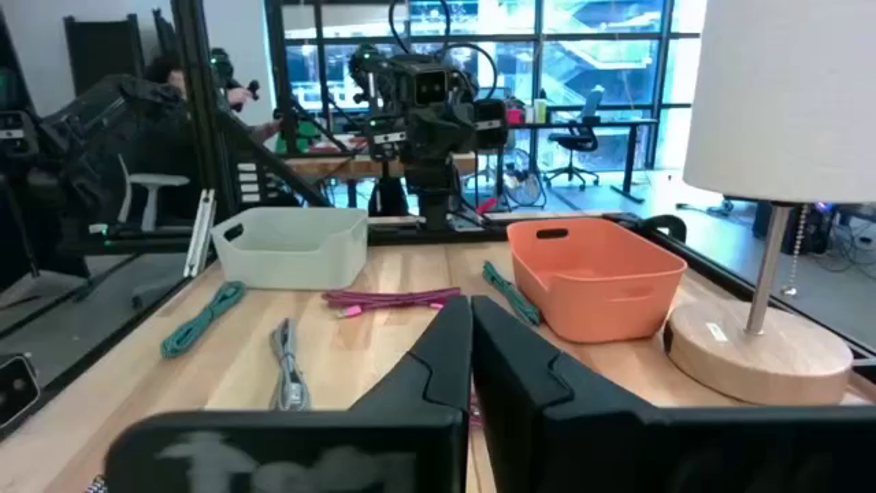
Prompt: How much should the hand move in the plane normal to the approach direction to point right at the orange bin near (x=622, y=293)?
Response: Right by 0.167 meters and down by 0.140 meters

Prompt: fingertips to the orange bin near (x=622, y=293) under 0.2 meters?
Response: No

